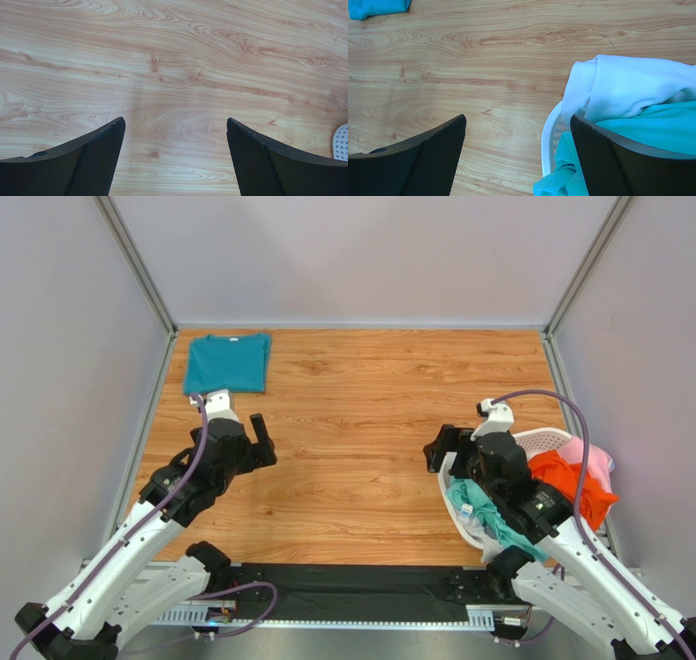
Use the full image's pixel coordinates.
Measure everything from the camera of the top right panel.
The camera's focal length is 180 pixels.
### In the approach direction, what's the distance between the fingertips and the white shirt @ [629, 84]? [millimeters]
51 millimeters

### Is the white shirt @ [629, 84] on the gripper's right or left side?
right

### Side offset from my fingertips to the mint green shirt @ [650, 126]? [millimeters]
right: 133 millimeters

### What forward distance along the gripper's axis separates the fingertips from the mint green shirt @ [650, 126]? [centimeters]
0.8 centimeters

